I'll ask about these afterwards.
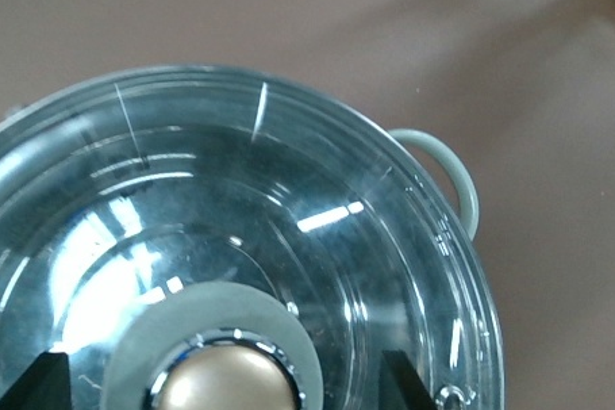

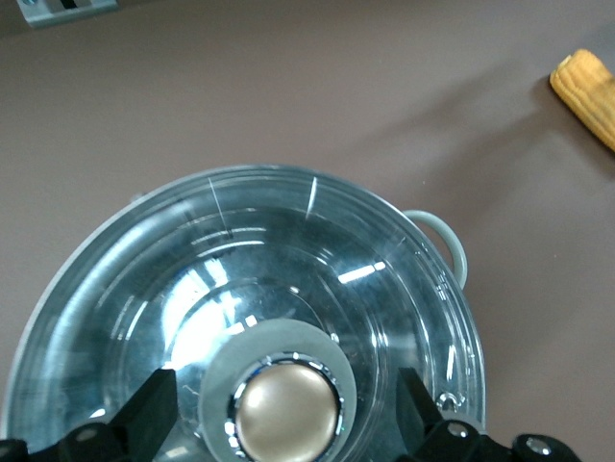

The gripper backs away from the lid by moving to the right.
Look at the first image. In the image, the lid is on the left.
